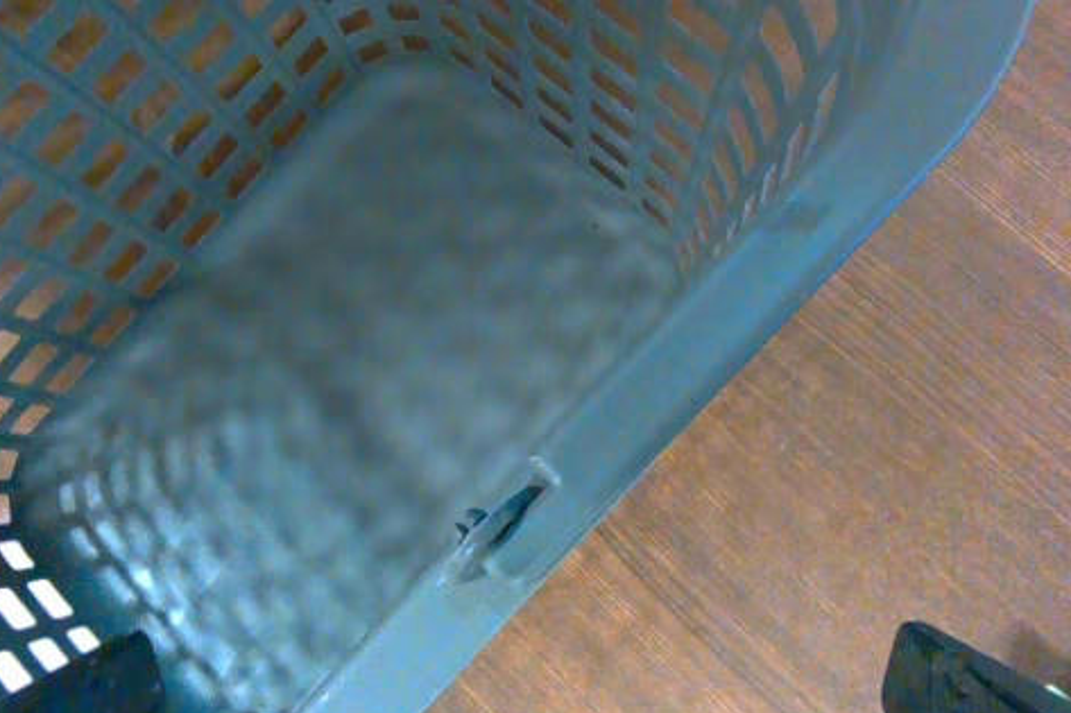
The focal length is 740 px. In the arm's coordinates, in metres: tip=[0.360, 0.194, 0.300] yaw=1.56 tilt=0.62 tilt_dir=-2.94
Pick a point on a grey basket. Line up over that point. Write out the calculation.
Grey basket: pixel (46, 136)
Going straight down, the gripper lands at: (615, 557)
Error right in the image ≈ -0.218 m
Error up in the image ≈ 0.169 m
Image right, in the arm's axes = (cos(yaw), sin(yaw)) = (cos(1.56), sin(1.56)) = (0.011, 1.000)
Image up, in the arm's axes = (-sin(yaw), cos(yaw)) = (-1.000, 0.011)
Move = error right · image right + error up · image up = -0.218 · (0.011, 1.000) + 0.169 · (-1.000, 0.011) = (-0.171, -0.216) m
New position = tip + move = (0.360, 0.194) + (-0.171, -0.216) = (0.189, -0.022) m
Distance to move = √((-0.171)² + (-0.216)²) = 0.275 m
Lined up to begin with (within 0.02 m)? 0.275 ≥ 0.02, so no
